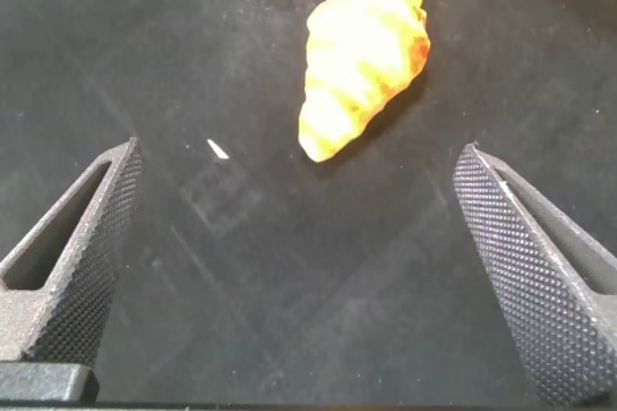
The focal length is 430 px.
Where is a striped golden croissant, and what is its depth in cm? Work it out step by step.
Pixel: (368, 40)
Edges: (313, 14), (394, 95)
Apparent size = √((394 - 313)² + (95 - 14)²) = 115 px
Actual size ≈ 8.0 cm
Depth = focal length · actual size / apparent size = 430 · 8.0 / 115 = 29.9 cm
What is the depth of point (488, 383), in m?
0.248
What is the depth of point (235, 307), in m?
0.293
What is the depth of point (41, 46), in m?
0.388
